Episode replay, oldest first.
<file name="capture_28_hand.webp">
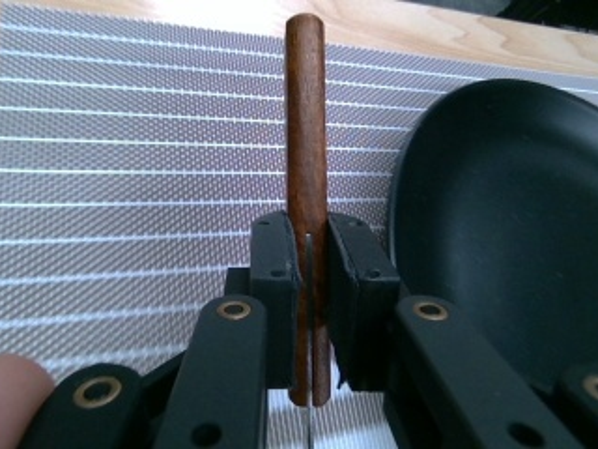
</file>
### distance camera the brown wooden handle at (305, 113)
Depth: 100 mm.

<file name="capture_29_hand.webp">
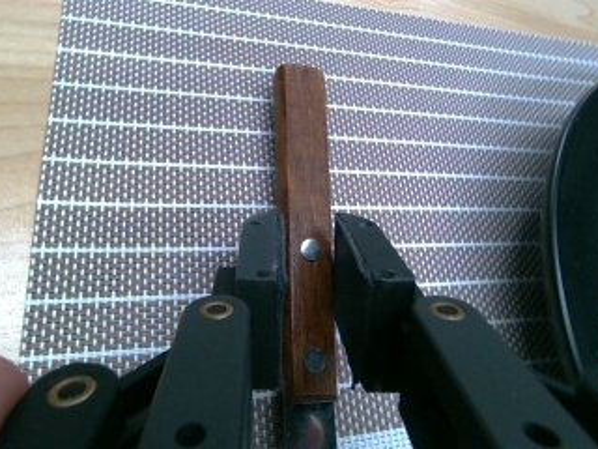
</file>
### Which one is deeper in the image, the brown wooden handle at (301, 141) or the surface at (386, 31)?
The surface at (386, 31), by depth.

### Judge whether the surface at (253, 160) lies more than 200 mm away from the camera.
No.

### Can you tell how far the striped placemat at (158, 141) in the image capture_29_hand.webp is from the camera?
Somewhere near 117 mm.

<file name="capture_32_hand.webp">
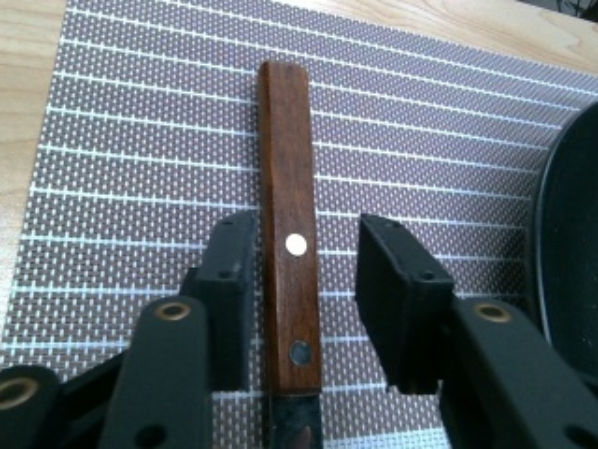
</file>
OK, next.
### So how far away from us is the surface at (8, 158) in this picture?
101 mm, roughly.

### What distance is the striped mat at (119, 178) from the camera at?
Somewhere near 109 mm.

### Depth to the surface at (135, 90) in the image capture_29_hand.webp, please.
Close to 121 mm.

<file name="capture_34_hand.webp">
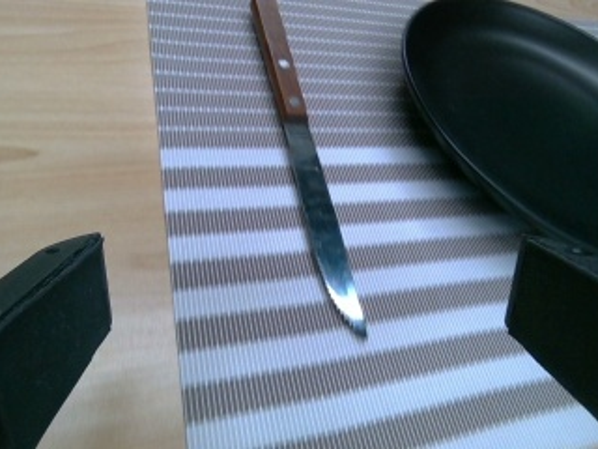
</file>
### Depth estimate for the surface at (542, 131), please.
The depth is 257 mm.

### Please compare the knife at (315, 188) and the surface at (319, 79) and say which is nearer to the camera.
The knife at (315, 188) is nearer the lens.

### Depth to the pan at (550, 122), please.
265 mm from the camera.

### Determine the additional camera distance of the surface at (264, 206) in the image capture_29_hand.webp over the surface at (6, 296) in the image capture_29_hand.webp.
Just about 29 mm.

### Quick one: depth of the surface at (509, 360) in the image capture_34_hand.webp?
173 mm from the camera.

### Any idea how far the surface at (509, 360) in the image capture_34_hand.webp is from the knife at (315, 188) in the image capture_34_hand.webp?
roughly 109 mm

